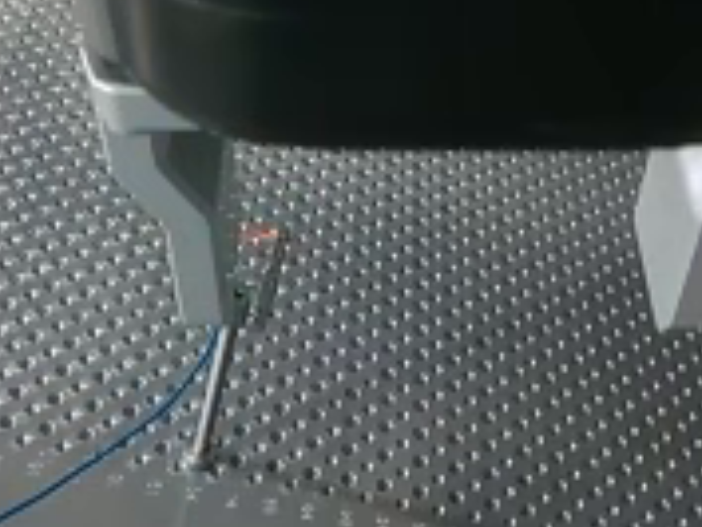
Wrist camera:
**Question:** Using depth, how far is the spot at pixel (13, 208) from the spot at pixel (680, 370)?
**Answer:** 42.6cm

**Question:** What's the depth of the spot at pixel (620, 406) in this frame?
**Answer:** 72.9cm

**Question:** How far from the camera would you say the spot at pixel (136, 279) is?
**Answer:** 71.5cm

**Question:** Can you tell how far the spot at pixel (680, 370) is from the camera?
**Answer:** 76.3cm

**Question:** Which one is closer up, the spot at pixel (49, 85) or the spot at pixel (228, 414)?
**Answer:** The spot at pixel (228, 414)

